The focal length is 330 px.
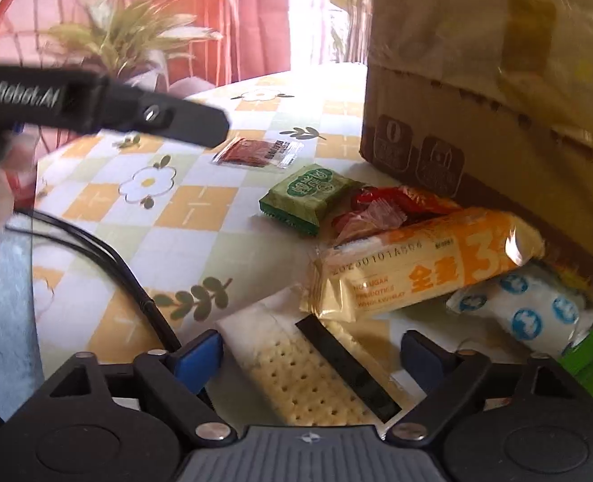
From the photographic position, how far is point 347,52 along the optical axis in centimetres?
62.7

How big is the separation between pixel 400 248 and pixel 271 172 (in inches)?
6.18

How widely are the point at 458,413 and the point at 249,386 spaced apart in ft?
0.34

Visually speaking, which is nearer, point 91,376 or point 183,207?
point 91,376

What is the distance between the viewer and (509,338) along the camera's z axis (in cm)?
14.4

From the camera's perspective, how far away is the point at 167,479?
4.1 cm

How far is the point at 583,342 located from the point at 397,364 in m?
0.10

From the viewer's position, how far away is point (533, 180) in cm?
16.4

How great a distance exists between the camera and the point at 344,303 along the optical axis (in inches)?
5.83

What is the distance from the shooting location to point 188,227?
0.23 m

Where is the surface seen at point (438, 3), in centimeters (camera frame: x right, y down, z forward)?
(8.5, -14.7, 15.3)

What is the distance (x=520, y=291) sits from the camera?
0.14m

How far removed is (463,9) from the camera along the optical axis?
0.14 m

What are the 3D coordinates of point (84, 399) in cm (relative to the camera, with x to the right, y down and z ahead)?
(-4.7, 3.4, 5.7)

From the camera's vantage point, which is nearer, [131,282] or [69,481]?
[69,481]

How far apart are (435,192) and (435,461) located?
219 mm

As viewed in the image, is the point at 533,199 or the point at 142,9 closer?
the point at 533,199

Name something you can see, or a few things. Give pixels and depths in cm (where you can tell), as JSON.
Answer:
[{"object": "cracker packet", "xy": [296, 374], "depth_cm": 12.1}, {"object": "taped cardboard box", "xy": [516, 91], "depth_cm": 14.5}, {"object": "green square packet", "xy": [309, 192], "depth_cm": 22.4}, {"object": "white blue-dotted pack", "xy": [524, 311], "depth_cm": 13.2}, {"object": "orange bar", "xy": [426, 266], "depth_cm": 14.4}, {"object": "black cable", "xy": [112, 262]}]
